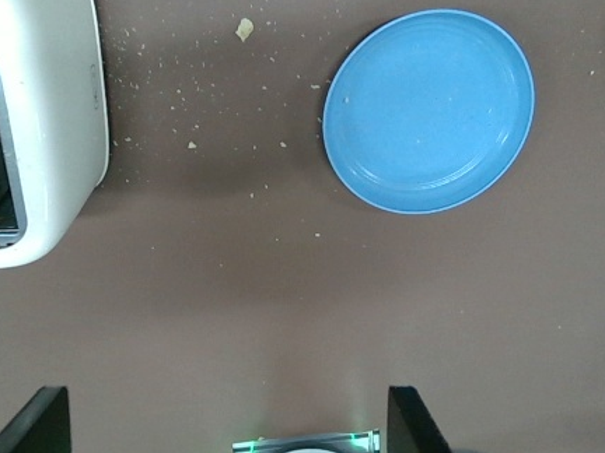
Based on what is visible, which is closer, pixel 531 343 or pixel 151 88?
pixel 151 88

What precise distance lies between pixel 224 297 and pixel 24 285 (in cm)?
22.1

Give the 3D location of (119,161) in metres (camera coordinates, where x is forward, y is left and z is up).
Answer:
(0.520, 0.180, 0.064)

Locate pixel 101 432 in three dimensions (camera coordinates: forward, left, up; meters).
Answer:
(0.698, 0.260, -0.266)

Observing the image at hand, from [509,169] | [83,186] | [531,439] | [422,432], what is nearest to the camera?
[422,432]

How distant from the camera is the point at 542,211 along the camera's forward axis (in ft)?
1.952

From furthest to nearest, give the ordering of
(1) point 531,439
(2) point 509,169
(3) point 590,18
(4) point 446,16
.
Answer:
(1) point 531,439, (2) point 509,169, (3) point 590,18, (4) point 446,16

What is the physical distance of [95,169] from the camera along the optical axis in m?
0.465

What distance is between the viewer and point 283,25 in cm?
47.3

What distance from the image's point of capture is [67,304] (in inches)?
23.49

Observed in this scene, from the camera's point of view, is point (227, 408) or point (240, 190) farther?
point (227, 408)

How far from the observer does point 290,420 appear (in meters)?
0.714

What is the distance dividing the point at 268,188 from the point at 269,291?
128 mm

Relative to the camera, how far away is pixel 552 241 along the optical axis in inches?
24.18

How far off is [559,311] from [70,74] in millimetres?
589

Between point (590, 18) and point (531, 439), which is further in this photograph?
point (531, 439)

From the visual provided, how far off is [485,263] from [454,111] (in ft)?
0.619

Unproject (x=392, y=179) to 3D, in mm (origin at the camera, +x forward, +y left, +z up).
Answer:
(552, -90, 48)

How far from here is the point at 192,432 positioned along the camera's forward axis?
71.1 centimetres

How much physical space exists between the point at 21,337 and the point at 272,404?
12.34 inches

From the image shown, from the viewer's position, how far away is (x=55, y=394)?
0.457 feet

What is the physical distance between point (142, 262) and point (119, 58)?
0.719 ft

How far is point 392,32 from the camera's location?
0.480 meters
